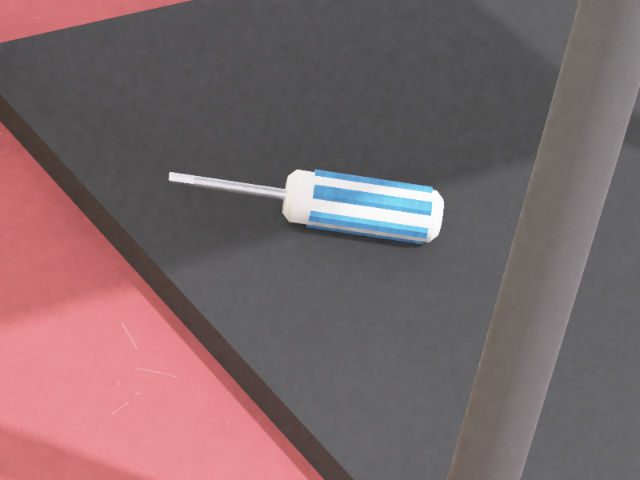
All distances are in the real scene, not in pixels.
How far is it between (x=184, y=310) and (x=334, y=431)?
0.279 feet

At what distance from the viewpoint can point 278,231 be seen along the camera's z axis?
848mm

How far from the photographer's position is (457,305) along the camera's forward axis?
0.830 metres

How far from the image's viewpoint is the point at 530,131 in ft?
3.066

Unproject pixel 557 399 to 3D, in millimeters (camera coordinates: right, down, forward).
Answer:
(87, 59, 795)

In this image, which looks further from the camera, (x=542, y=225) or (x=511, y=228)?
(x=511, y=228)

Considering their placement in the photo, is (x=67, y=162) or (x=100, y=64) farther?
(x=100, y=64)

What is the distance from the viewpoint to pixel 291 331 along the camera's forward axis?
801 millimetres

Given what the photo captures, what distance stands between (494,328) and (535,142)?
0.300 m

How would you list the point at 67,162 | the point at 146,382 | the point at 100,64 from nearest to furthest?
the point at 146,382, the point at 67,162, the point at 100,64

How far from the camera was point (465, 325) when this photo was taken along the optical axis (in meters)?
0.821

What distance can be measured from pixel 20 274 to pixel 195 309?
0.071 meters

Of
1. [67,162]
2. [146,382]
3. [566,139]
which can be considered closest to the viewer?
[566,139]

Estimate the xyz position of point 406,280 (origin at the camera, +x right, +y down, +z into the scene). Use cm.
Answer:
(3.4, 1.6, 83.7)

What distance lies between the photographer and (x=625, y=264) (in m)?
0.869

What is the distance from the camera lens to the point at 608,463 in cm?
77.1

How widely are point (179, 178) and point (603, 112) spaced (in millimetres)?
292

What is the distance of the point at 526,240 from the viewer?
2.020 ft

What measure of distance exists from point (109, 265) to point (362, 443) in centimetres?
13.7

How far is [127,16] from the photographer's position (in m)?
0.955

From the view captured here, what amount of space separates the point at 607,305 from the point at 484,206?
2.81 inches

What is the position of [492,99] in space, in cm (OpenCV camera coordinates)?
(7.6, -6.2, 95.0)

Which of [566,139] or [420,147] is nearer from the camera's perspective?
[566,139]
